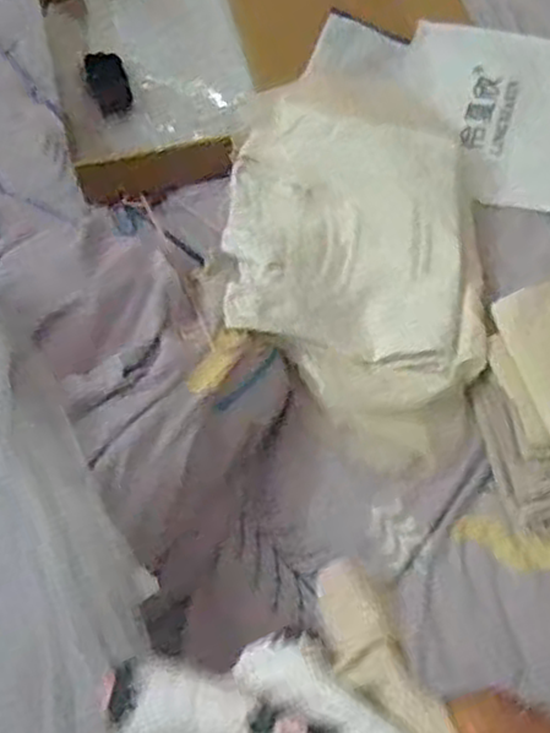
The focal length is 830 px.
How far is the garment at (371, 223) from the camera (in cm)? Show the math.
Edge pixels: (342, 78), (342, 407)
Real size ≈ 37.9 cm
Size in the image = 407 - 78 = 329 px
Depth = focal length × real size / size in the image = 830 × 37.9 / 329 = 95.6 cm
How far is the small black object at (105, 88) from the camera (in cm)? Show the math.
Edge pixels: (100, 52), (115, 115)
Real size ≈ 8.8 cm
Size in the image = √((115 - 100)² + (115 - 52)²) = 65 px
Depth = focal length × real size / size in the image = 830 × 8.8 / 65 = 112.4 cm
